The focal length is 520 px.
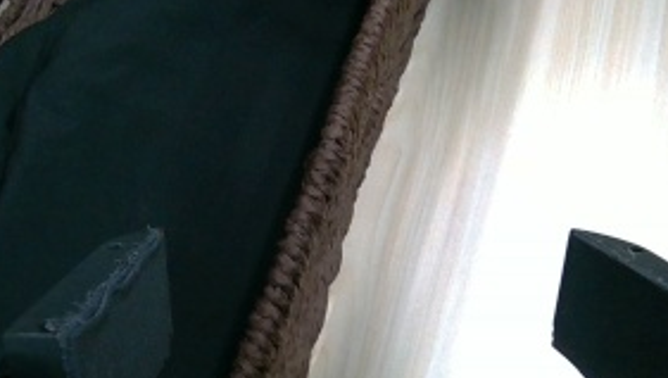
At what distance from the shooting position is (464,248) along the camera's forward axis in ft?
0.845

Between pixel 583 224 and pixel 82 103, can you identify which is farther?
pixel 583 224

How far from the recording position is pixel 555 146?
0.280m

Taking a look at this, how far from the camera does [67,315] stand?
0.210ft

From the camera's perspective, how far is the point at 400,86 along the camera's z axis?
0.985 feet

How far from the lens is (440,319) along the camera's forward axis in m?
0.243

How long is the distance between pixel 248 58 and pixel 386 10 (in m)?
0.104

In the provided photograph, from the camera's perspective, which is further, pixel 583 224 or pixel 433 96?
pixel 433 96

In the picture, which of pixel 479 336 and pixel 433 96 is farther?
pixel 433 96

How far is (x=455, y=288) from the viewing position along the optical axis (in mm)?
249

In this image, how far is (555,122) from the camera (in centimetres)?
28.6

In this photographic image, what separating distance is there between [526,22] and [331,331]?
0.707 feet

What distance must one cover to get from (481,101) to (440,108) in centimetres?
2.3

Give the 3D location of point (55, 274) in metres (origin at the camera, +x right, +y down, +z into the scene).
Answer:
(-0.115, 0.035, 0.207)

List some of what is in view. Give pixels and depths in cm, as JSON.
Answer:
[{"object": "garment", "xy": [174, 117], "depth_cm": 23.5}, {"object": "basket", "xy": [326, 210], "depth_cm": 14.3}]

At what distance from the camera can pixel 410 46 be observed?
0.955 feet

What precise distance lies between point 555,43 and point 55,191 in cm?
27.7

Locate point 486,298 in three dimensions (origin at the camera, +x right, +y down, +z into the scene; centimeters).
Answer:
(7.3, 5.3, 24.7)
